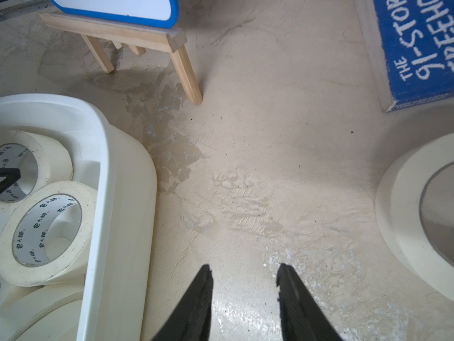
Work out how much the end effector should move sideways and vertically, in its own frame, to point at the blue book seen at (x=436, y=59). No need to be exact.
16 cm right, 9 cm up
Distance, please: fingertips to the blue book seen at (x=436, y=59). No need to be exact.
~22 cm
